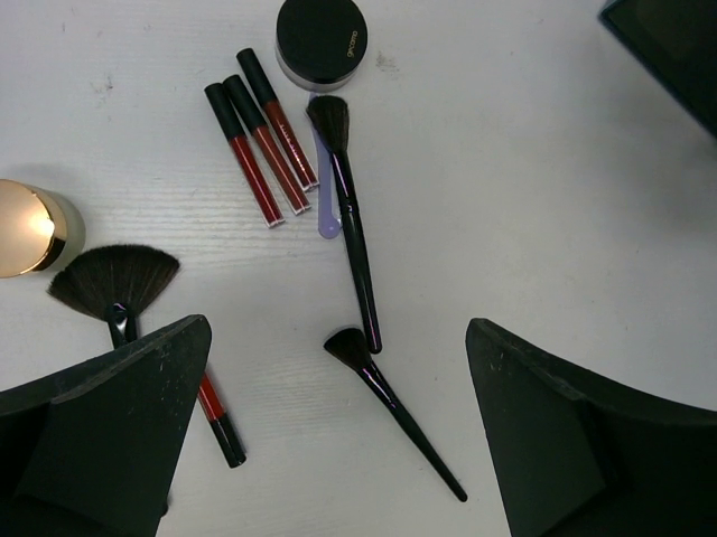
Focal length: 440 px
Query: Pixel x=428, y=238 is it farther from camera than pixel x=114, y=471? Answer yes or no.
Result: Yes
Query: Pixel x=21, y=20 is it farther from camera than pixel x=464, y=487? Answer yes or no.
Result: No
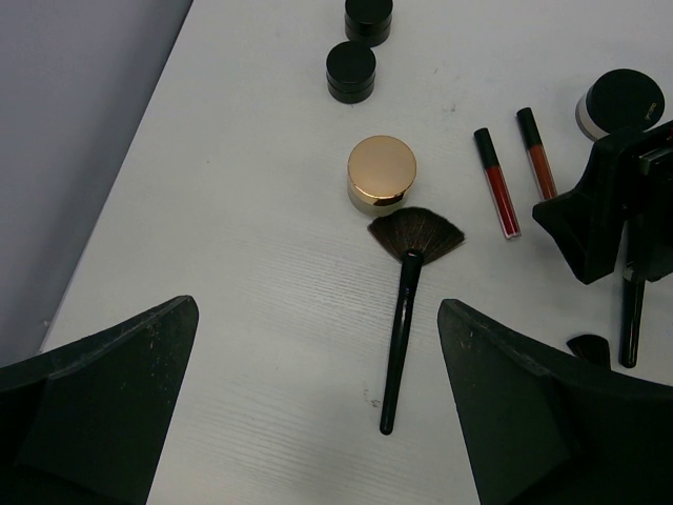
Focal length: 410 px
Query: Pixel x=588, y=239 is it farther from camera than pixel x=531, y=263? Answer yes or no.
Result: No
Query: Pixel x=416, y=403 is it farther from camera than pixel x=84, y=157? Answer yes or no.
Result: No
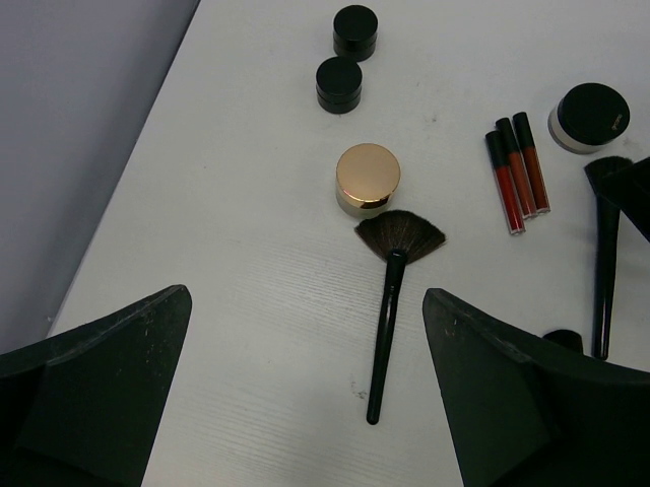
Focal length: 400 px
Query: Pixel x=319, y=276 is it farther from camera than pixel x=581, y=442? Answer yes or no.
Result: Yes
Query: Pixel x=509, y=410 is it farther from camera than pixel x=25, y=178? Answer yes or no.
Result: No
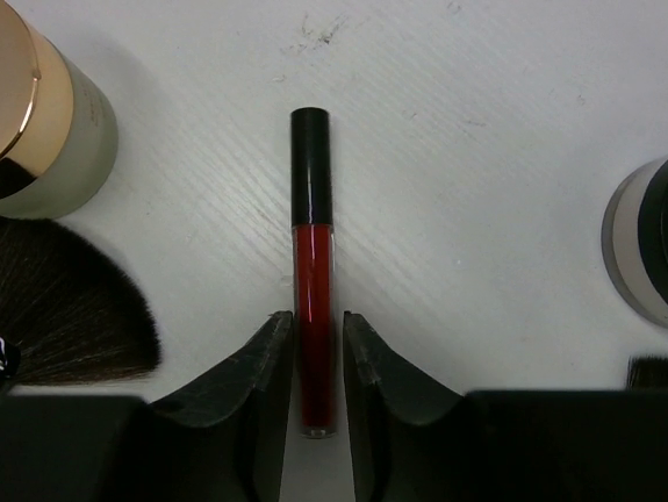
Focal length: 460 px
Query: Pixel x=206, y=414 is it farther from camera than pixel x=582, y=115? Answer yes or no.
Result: No
